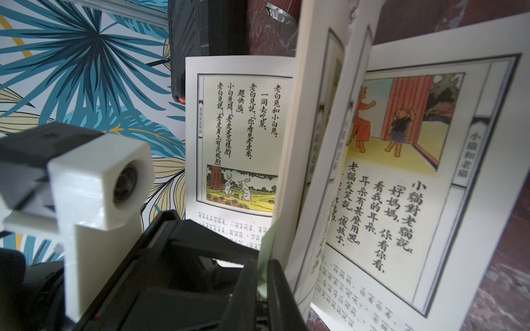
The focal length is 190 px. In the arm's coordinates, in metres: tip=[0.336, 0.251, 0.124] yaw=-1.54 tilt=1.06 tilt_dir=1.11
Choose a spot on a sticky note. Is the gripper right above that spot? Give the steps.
Sticky note: pixel (265, 244)
Going straight down, the gripper lands at: (370, 227)
Offset right in the image ~ 0.002 m
Offset up in the image ~ 0.013 m (measured in the arm's xy plane; from this camera angle, the point appears below the landing spot)
Image right, in the arm's axes = (cos(yaw), sin(yaw)) = (cos(-1.54), sin(-1.54)) = (0.031, -1.000)
Image up, in the arm's axes = (-sin(yaw), cos(yaw)) = (1.000, 0.031)
Move = offset right * image right + offset up * image up = 0.002 * (0.031, -1.000) + 0.013 * (1.000, 0.031) = (0.013, -0.002) m
New position = tip + move = (0.336, 0.251) + (0.013, -0.002) = (0.349, 0.249) m
Length of the move = sqrt(0.013**2 + (-0.002)**2) = 0.013 m
Lined up (within 0.02 m)? 0.013 < 0.02, so yes
